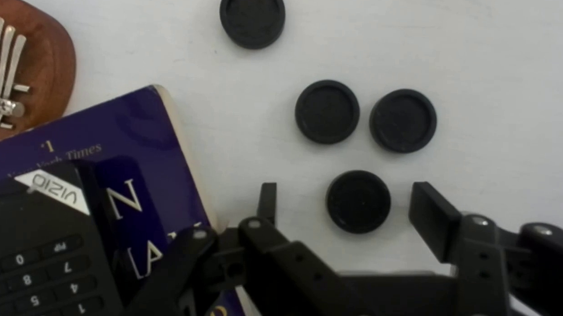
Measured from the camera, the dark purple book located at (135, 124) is 13.6 cm away.
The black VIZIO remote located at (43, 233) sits 11.2 cm from the camera.
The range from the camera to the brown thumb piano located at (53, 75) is 14.9 cm.
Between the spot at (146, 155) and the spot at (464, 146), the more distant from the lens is the spot at (464, 146).
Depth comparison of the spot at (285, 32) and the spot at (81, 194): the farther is the spot at (285, 32).
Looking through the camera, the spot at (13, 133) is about 14.7 cm away.
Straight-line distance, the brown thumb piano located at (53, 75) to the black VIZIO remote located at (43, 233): 7.5 cm.
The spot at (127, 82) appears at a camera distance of 16.4 cm.
